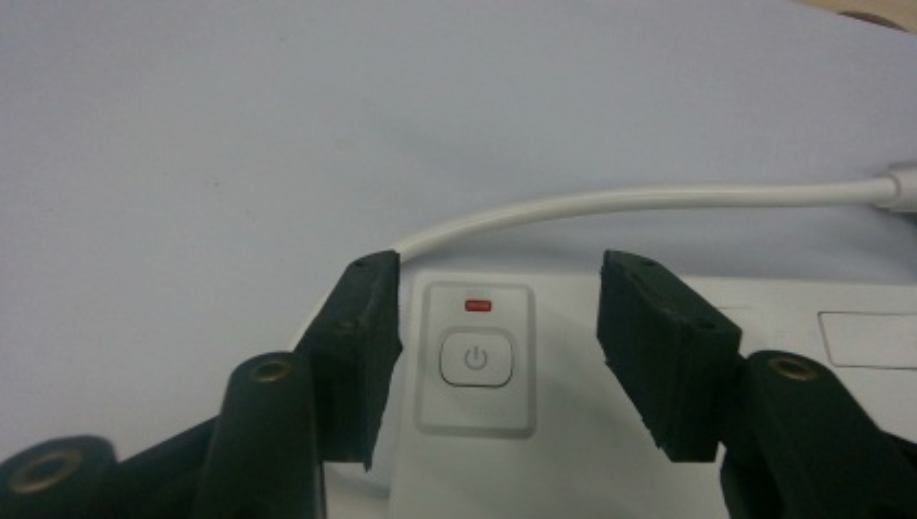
**With y measured upward from the image's bottom edge, which of the power strip or the square white power button at column 476, row 357 comes first when sorting by y descending?**
the square white power button

**Which of the power strip or the square white power button at column 476, row 357 survives longer if the picture is cropped upward from its bottom?**
the square white power button

